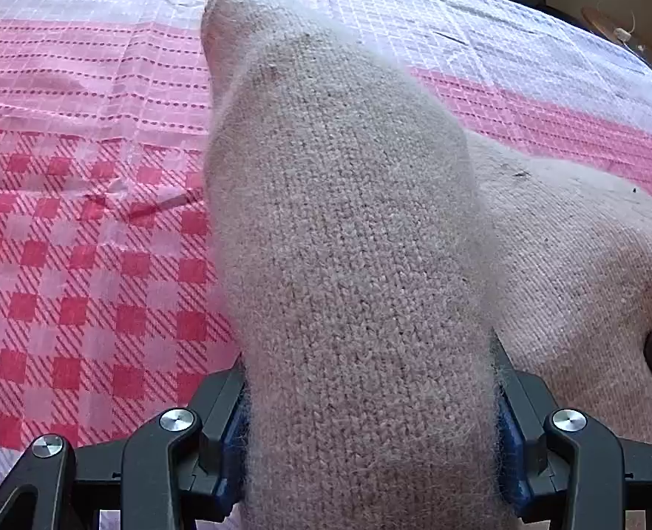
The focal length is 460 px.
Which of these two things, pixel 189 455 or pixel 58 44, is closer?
pixel 189 455

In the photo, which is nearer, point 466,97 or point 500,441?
point 500,441

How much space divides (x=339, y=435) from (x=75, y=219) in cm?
18.5

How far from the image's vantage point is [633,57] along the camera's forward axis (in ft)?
2.26

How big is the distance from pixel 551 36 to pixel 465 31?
215 mm

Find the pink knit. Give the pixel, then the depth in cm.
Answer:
(355, 247), 9.5 cm

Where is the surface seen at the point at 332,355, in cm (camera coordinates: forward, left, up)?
(8.7, -0.1, -1.8)

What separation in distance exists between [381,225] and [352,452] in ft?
0.16

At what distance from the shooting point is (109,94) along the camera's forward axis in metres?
0.26

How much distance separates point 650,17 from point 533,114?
166.6cm

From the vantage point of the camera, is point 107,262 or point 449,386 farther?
point 107,262

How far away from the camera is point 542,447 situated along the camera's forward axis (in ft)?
0.25

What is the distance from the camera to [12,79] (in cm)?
24.0

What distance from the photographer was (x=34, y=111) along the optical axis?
0.23m

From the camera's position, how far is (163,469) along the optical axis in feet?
0.24

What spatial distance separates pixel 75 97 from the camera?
24.7cm

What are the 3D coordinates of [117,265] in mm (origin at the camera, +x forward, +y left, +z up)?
(199, 98, -2)

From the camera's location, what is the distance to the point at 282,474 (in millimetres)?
83
